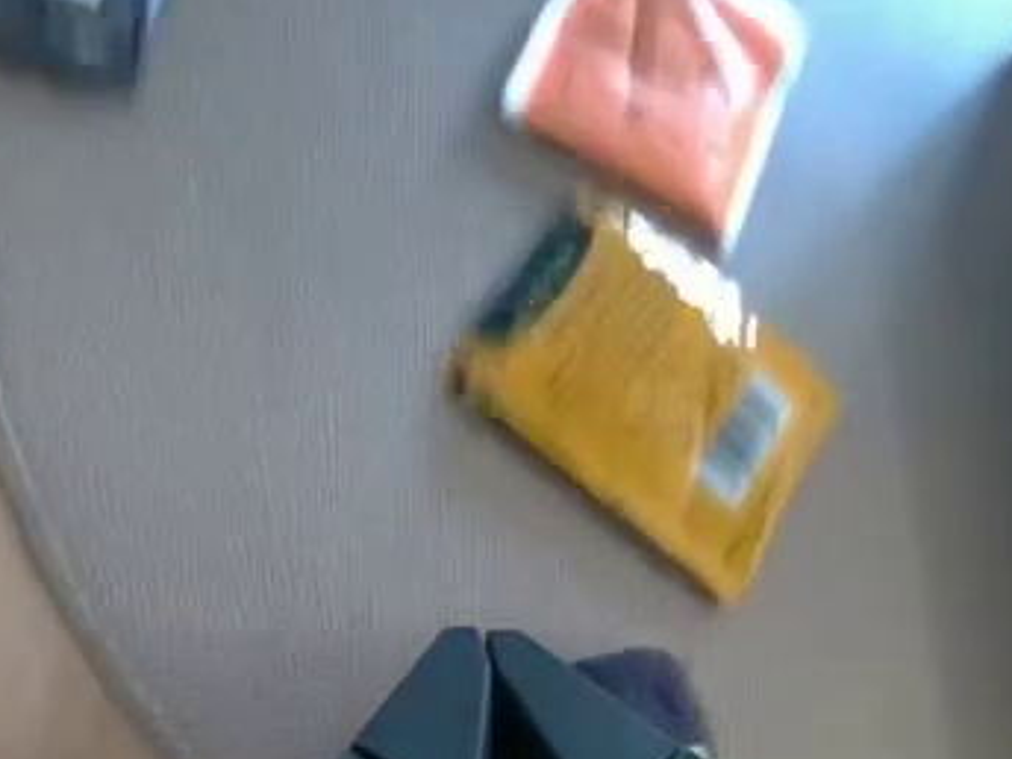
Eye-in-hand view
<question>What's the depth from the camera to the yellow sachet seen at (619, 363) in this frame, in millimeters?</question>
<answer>197</answer>
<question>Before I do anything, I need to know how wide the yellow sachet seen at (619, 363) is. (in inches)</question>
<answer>2.9</answer>
